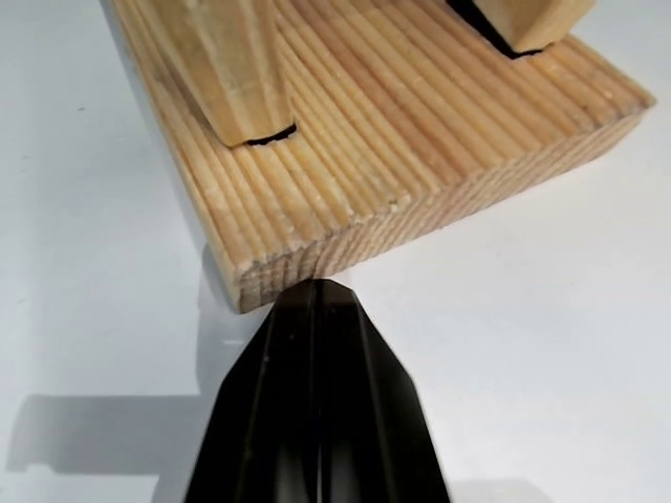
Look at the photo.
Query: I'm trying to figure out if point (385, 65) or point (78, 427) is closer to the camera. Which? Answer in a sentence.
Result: Of the two, point (385, 65) and point (78, 427), the one nearest the camera is point (78, 427).
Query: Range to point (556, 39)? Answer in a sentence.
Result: Looking through the camera, point (556, 39) is about 11.2 cm away.
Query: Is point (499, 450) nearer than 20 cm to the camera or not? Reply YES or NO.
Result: YES
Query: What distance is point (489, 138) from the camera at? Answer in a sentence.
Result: Point (489, 138) sits 10.0 cm from the camera.
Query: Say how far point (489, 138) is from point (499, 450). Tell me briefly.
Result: Straight-line distance, point (489, 138) to point (499, 450): 9.2 cm.
